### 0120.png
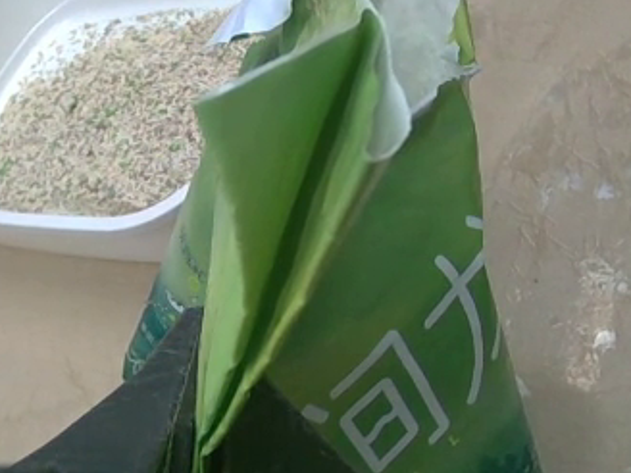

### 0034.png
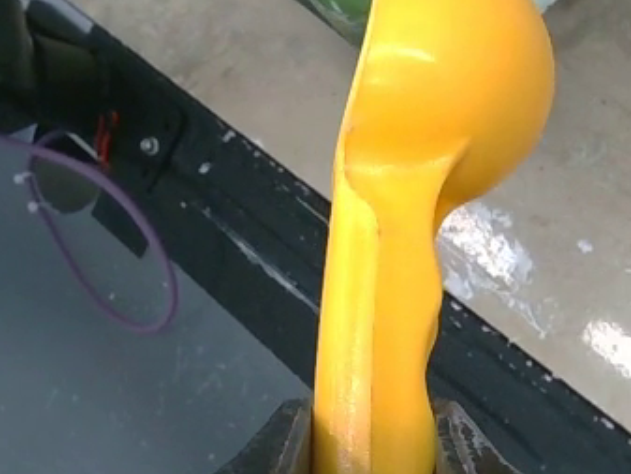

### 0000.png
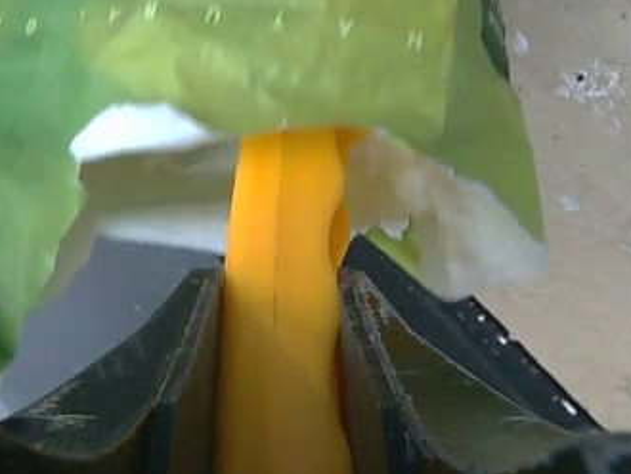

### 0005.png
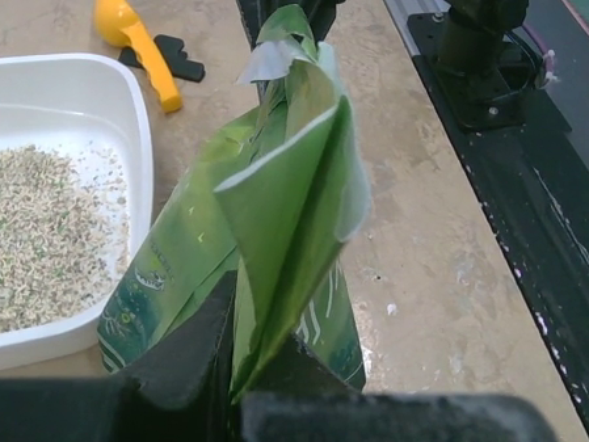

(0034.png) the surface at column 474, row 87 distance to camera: 15.0 centimeters
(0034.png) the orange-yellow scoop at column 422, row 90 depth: 14.9 centimeters
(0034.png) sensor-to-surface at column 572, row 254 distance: 41.6 centimeters
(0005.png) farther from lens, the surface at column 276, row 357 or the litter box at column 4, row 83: the litter box at column 4, row 83
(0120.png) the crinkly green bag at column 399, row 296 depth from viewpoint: 17.4 centimeters
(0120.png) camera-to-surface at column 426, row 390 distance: 18.3 centimeters
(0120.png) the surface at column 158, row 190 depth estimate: 48.9 centimeters
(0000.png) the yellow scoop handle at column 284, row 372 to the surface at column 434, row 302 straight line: 26.8 centimeters
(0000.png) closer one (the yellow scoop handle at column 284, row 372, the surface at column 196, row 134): the yellow scoop handle at column 284, row 372
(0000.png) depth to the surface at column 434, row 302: 37.6 centimeters
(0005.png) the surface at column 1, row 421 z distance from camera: 3.2 centimeters
